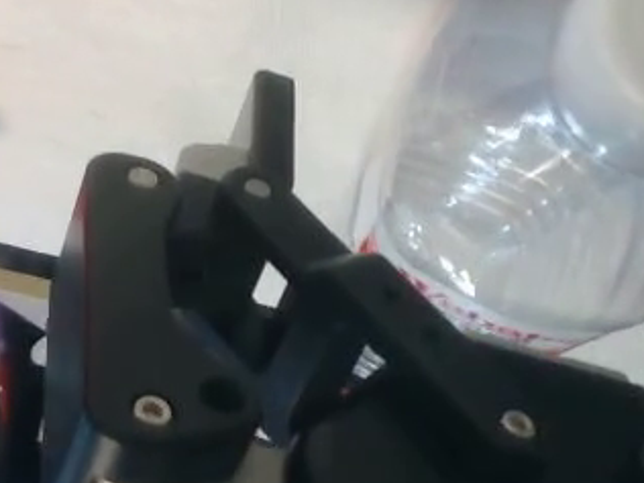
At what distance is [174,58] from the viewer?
1.084 feet

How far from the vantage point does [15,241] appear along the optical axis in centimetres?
66.6

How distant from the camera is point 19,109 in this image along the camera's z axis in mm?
416

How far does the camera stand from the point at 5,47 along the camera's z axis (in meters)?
0.359

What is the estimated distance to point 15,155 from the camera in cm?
47.9

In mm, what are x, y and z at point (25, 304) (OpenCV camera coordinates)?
(-325, 70, 1362)

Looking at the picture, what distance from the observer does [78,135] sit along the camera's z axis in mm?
427

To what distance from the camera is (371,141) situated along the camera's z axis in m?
0.354

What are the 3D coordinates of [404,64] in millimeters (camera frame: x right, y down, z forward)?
(19, -41, 295)

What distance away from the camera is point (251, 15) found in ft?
0.954

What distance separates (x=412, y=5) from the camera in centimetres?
26.3
